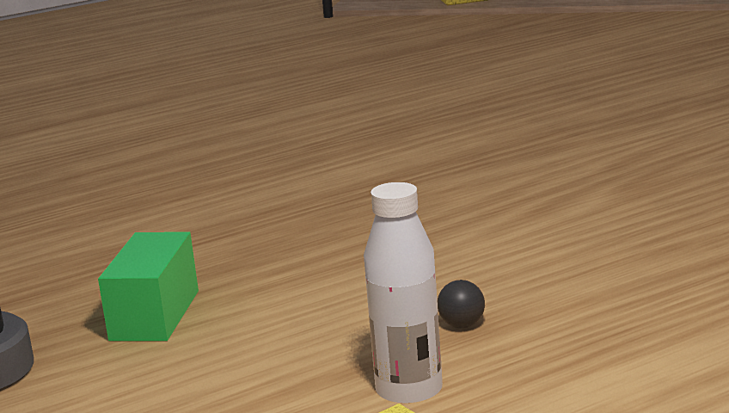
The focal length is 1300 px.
Query: Along the viewing direction, how far away is the surface at x=63, y=276?
Result: 112.8 cm
Query: Which is further off, the surface at x=115, y=274 or the bottle seen at x=401, y=298?
Result: the surface at x=115, y=274
Query: From where the camera sits, does the surface at x=142, y=52 lie nearer than the block seen at x=149, y=286?
Result: no
Query: From where this photo was taken, how far away is the ball seen at x=461, y=304?
Result: 95.8 cm
